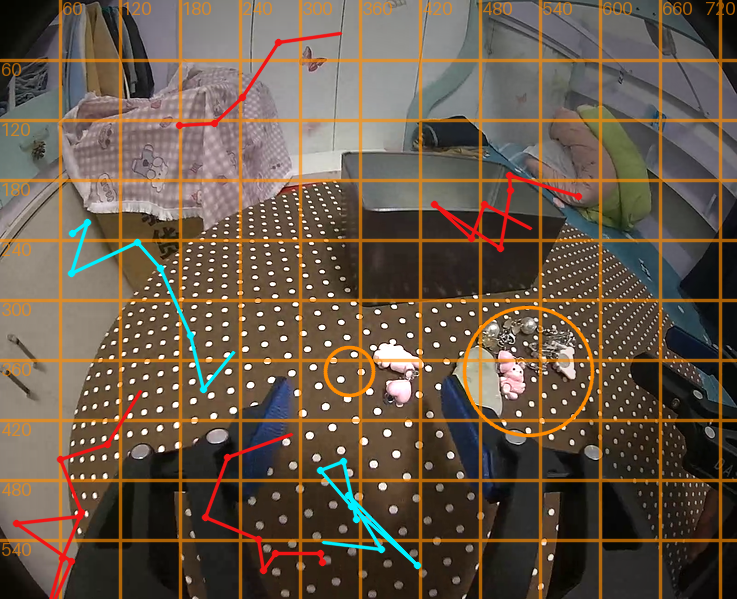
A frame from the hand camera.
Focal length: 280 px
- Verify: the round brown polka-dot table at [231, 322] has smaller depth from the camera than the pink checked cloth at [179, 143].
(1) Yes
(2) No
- 1
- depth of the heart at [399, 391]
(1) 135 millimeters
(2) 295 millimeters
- 1
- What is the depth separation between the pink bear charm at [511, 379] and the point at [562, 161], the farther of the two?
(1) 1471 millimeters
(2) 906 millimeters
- 2
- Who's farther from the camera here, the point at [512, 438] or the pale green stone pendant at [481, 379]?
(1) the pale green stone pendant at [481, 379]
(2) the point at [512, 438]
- 1
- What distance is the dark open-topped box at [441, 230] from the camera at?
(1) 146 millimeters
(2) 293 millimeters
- 1
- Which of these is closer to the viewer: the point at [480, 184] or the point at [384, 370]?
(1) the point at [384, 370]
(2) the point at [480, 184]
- 1
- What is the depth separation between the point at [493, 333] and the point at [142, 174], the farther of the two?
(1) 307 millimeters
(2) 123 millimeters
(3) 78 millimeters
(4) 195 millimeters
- 1
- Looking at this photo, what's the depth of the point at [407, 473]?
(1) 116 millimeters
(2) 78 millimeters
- 1
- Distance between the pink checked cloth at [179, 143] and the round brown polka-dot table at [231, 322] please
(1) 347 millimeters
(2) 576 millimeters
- 2
